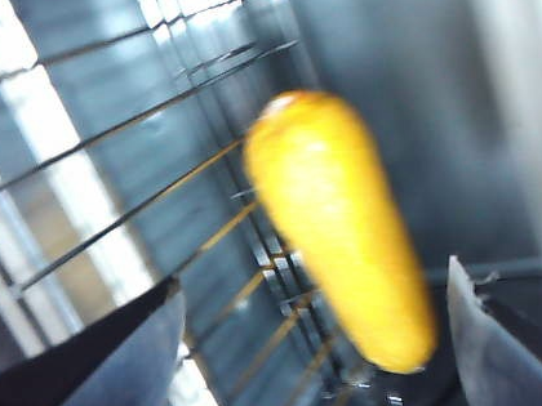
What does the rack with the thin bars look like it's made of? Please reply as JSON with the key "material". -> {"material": "metal"}
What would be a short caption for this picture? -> Yellow object beside a wire rack
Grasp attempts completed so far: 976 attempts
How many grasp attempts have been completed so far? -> So far, 976 grasp attempts have been completed.
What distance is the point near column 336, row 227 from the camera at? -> 214 millimeters or so.
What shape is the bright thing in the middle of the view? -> It is long and rounded, a bit like a stubby cylinder with a rounded end.
